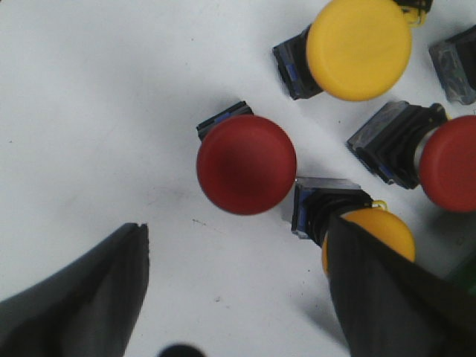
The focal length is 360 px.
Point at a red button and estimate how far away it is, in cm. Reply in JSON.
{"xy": [247, 154], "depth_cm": 13.6}
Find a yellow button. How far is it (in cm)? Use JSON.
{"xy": [359, 39], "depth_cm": 13.1}
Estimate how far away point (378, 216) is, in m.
0.148
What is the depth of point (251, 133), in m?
0.135
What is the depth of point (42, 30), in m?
0.193
